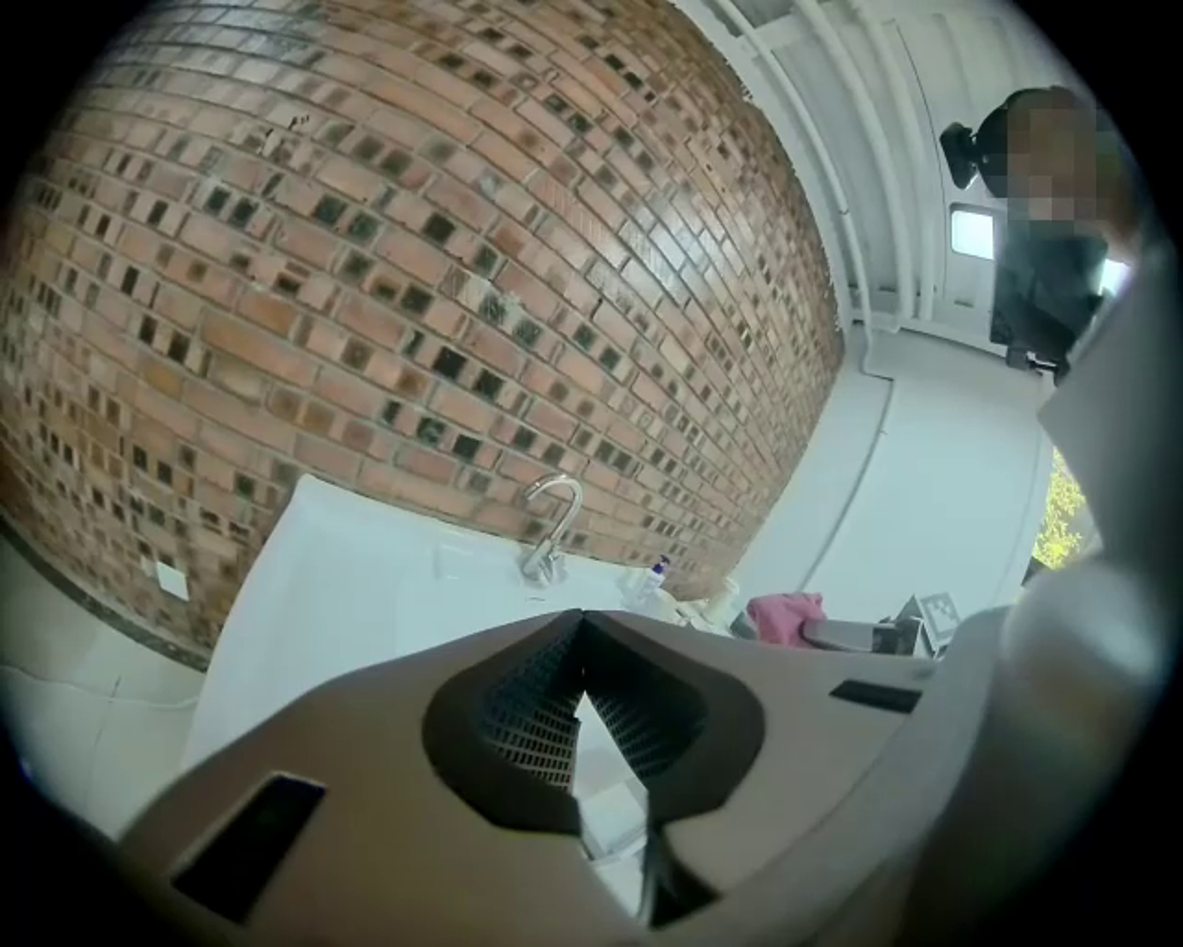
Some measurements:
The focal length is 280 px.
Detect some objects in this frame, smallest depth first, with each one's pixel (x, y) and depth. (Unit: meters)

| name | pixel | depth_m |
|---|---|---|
| pink cloth | [779, 618] | 0.243 |
| silver metal faucet | [542, 565] | 0.617 |
| clear plastic bottle | [642, 600] | 0.756 |

